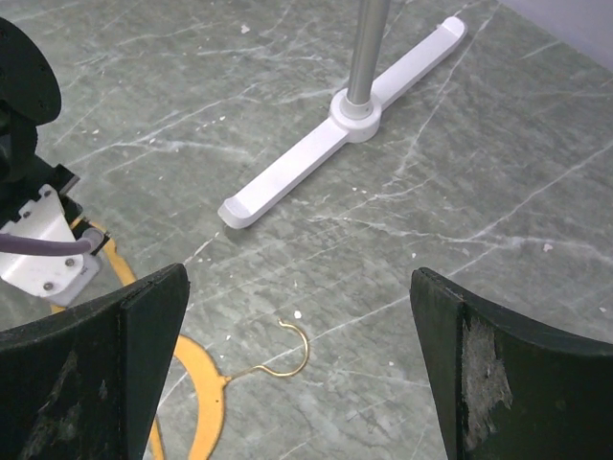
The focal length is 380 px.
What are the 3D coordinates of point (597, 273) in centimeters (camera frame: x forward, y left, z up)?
(38.0, -28.9, -4.7)

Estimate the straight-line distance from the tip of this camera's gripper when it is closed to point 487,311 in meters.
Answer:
0.073

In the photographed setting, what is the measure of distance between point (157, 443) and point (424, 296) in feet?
0.999

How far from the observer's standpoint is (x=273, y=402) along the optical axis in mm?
337

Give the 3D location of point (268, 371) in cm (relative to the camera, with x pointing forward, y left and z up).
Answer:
(34.4, 4.1, -13.2)

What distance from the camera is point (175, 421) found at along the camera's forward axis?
331 mm

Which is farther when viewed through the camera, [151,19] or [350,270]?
[151,19]

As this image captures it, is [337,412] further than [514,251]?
No

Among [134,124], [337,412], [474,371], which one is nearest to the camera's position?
[474,371]

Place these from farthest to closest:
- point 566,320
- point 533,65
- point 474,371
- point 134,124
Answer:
1. point 533,65
2. point 134,124
3. point 566,320
4. point 474,371

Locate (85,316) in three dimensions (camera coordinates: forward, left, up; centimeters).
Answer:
(9.1, 5.5, -2.2)

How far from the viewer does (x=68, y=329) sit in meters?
0.083

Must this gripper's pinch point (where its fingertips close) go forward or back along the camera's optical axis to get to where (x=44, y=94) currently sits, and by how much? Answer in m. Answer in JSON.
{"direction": "forward", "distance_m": 0.089}

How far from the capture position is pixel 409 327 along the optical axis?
0.360 m

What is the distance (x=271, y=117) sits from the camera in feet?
1.433

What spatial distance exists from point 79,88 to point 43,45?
0.285 feet

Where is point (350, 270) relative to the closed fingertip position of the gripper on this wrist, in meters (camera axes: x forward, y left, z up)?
(0.228, -0.039, -0.027)

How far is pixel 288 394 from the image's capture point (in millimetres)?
339

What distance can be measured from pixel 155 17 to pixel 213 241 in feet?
1.051

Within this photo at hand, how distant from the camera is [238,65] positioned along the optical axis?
0.461m

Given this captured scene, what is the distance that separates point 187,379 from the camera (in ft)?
1.123

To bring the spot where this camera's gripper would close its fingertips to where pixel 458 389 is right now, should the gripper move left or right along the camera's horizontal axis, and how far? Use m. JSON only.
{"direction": "right", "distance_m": 0.042}

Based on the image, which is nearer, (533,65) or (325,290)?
(325,290)

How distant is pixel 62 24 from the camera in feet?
1.571

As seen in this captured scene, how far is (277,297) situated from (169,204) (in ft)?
0.503

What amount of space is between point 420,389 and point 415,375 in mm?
13

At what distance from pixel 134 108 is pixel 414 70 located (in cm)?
33.0
